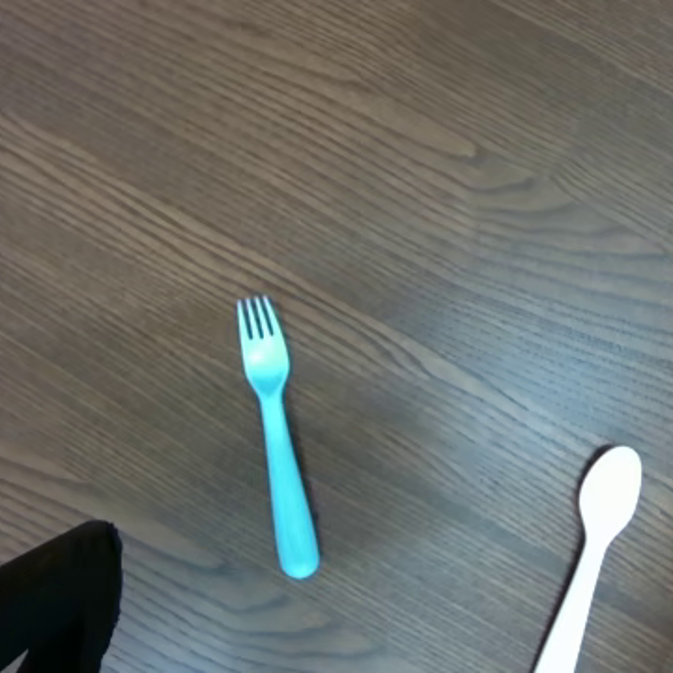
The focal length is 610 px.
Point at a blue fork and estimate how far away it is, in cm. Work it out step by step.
Location: (260, 335)
Edges: (256, 297), (299, 578)
Size in the image = √((299 − 256)² + (578 − 297)²) = 284 px
Actual size ≈ 15.9 cm
Distance = focal length × actual size / size in the image = 610 × 15.9 / 284 = 34.2 cm
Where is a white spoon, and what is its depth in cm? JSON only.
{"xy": [610, 488], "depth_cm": 34.7}
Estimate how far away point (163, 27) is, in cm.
36.5
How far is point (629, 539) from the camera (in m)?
0.354
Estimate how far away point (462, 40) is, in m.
0.373
